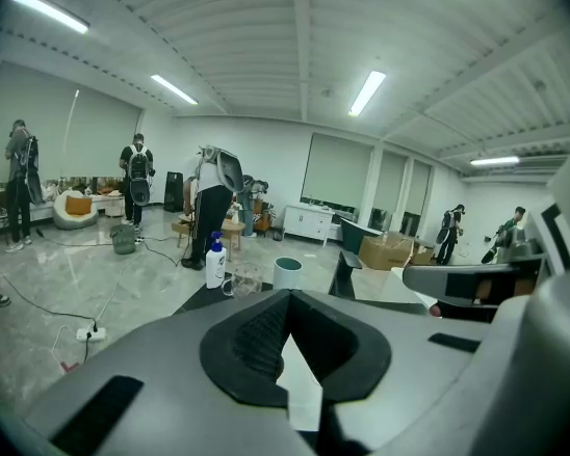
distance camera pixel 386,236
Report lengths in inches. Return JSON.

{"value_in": 100.8}

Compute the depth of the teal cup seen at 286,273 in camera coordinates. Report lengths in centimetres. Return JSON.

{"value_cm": 40.2}

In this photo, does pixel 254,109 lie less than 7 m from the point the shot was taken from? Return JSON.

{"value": true}

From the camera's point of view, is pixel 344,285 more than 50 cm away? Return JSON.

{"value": false}

